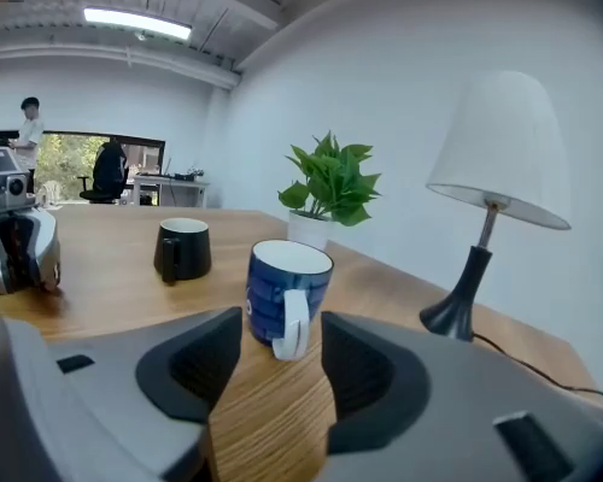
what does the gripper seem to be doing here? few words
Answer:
reaching to grasp a mug
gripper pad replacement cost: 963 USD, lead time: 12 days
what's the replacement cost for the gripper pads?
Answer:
963 USD
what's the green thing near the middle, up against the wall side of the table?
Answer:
It's a leafy green plant in a white pot.
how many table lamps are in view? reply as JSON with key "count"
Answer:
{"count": 1}
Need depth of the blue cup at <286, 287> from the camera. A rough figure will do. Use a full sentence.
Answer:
In this image, the depth of the blue cup at <286, 287> is roughly 13 cm.
